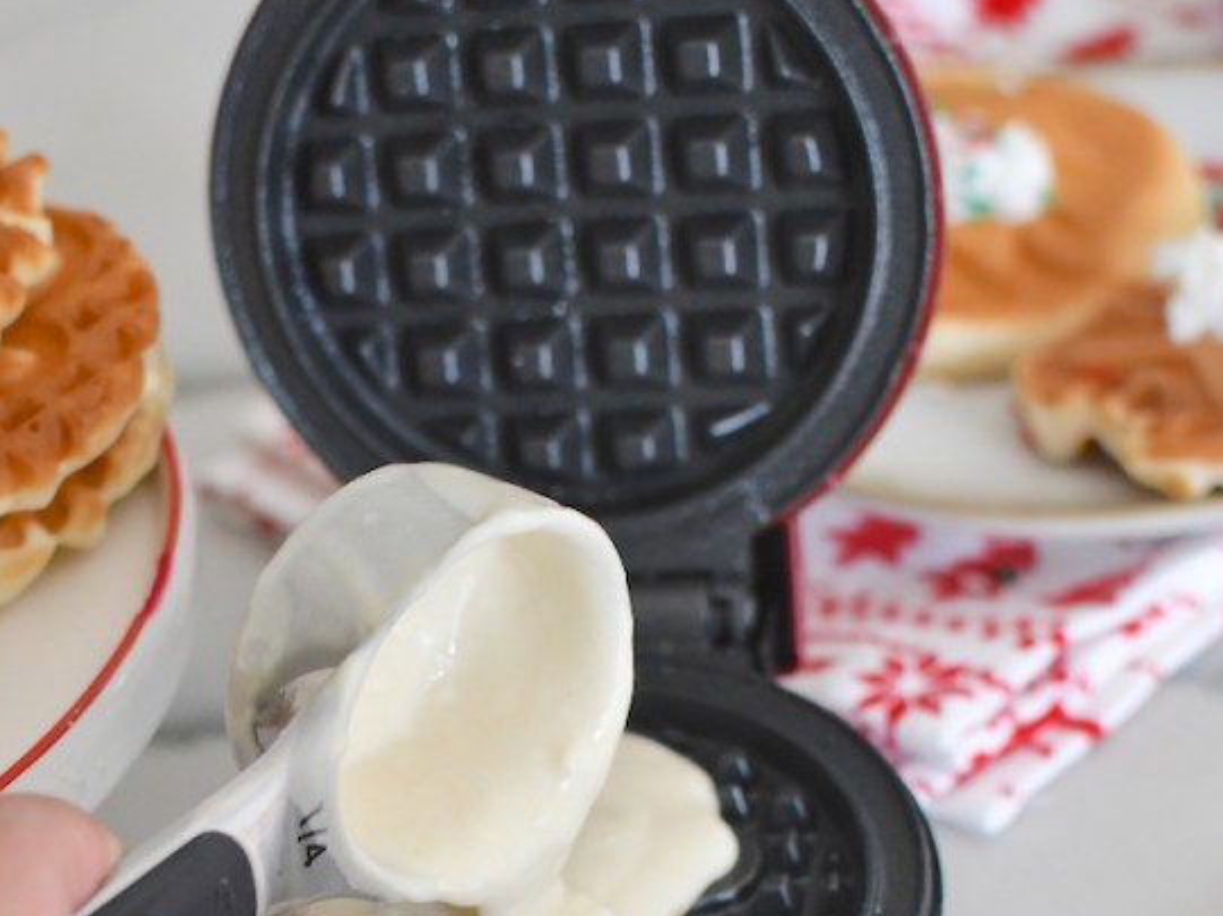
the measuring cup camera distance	54.1 cm
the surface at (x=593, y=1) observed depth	60.8 cm
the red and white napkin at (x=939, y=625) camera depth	67.8 cm
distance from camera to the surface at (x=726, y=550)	61.9 cm
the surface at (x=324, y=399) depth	62.4 cm
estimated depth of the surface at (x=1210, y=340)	71.2 cm
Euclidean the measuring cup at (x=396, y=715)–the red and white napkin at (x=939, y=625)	17.6 cm
